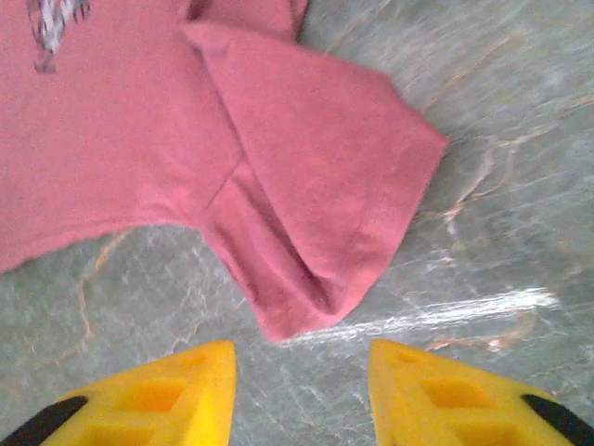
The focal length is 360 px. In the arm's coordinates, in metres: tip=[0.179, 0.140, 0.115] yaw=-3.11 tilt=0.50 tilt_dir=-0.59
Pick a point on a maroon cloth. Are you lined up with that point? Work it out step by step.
Maroon cloth: at (192, 118)
Going straight down, the gripper lands at: (379, 261)
Offset right in the picture ≈ -0.110 m
Offset up in the picture ≈ 0.073 m
Picture right, in the arm's axes = (cos(yaw), sin(yaw)) = (cos(-3.11), sin(-3.11)) = (-1.000, -0.032)
Picture up, in the arm's axes = (-sin(yaw), cos(yaw)) = (0.032, -1.000)
Move = offset right × picture right + offset up × picture up = -0.110 × (-1.000, -0.032) + 0.073 × (0.032, -1.000) = (0.112, -0.069) m
New position = tip + move = (0.179, 0.140) + (0.112, -0.069) = (0.291, 0.071) m
Length of the move = √(0.112² + (-0.069)²) = 0.132 m
Lined up (within 0.02 m)? 0.132 ≥ 0.02, so no
